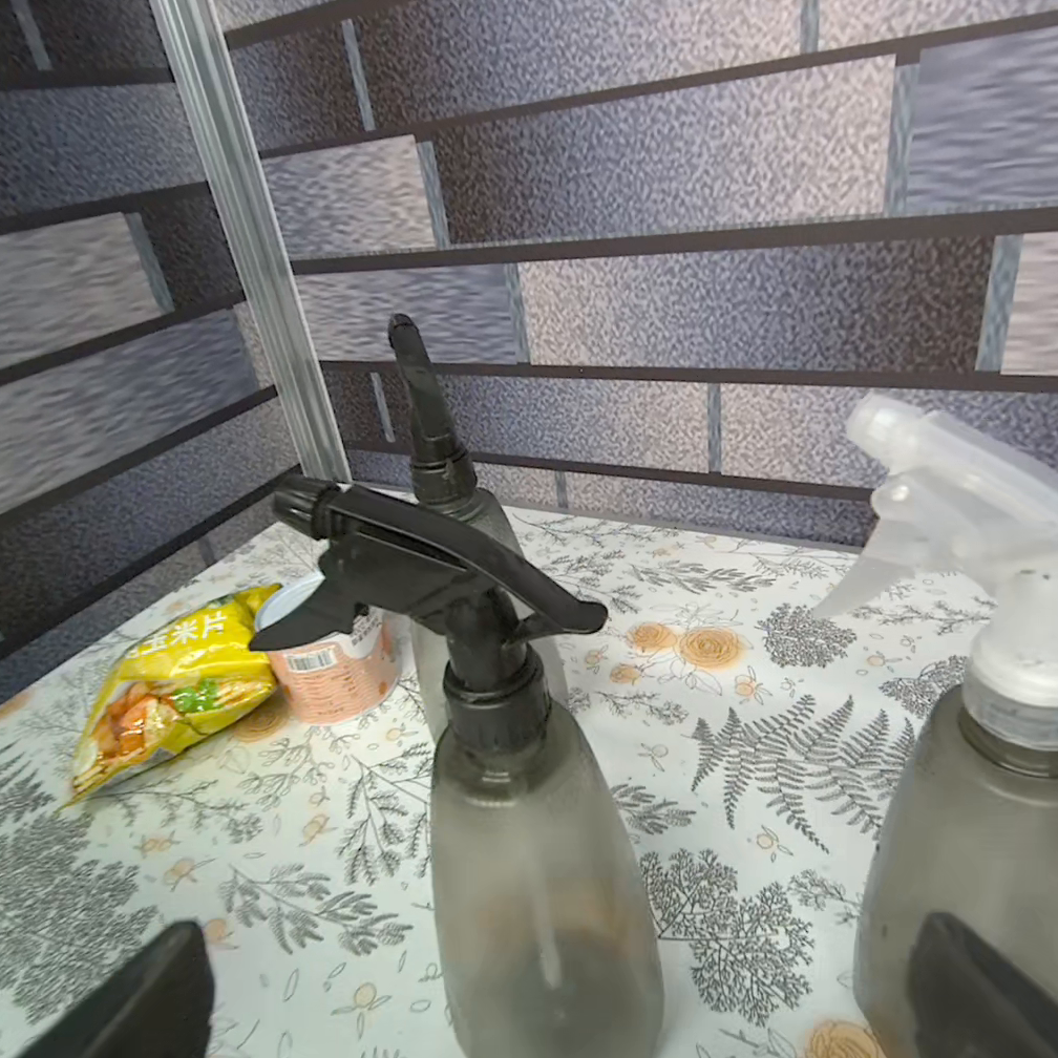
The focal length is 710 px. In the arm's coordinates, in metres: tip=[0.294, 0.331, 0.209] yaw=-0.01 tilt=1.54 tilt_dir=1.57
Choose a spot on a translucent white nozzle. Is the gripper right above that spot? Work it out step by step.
Translucent white nozzle: at (1031, 530)
Where the gripper would land: below the image
Gap right in the image ≈ 0.111 m
Gap up in the image ≈ 0.090 m
Image right, in the arm's axes = (cos(yaw), sin(yaw)) = (cos(-0.01), sin(-0.01)) = (1.000, -0.010)
Image up, in the arm's axes = (-sin(yaw), cos(yaw)) = (0.010, 1.000)
Move = gap right · image right + gap up · image up = 0.111 · (1.000, -0.010) + 0.090 · (0.010, 1.000) = (0.112, 0.089) m
Target = tip + move = (0.294, 0.331) + (0.112, 0.089) = (0.406, 0.420) m
Distance to move = √(0.112² + 0.089²) = 0.143 m
Lined up (within 0.02 m)? 0.143 ≥ 0.02, so no
